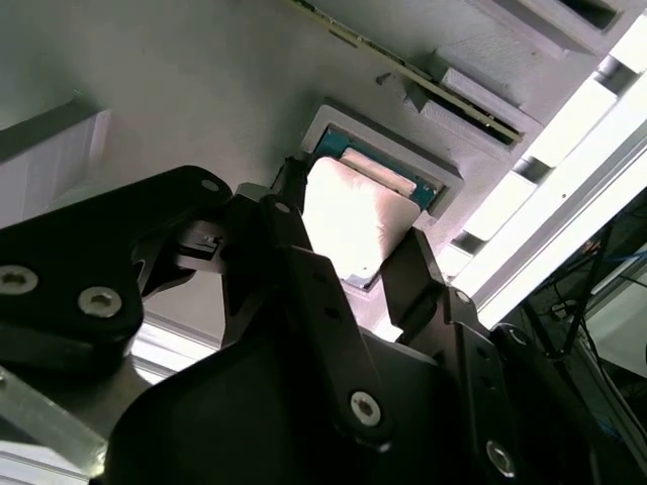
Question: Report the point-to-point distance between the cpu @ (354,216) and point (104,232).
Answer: In the real scene, the cpu @ (354,216) and point (104,232) are separated by 0.088 m, point to point.

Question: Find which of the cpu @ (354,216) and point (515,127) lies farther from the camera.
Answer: Of the pair the cpu @ (354,216) and point (515,127), the one farther out is the cpu @ (354,216).

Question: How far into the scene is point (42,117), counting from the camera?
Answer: The camera's distance to point (42,117) comes out to 0.128 m.

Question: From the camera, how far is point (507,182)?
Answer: The camera's distance to point (507,182) comes out to 0.159 m.

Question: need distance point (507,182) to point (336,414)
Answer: A straight line from point (507,182) to point (336,414) would be 0.131 m long.

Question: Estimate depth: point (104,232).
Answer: Relative to the camera, point (104,232) sits at a depth of 0.079 m.

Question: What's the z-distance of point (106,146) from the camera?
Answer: Point (106,146) lies at roughly 0.153 m from the camera.

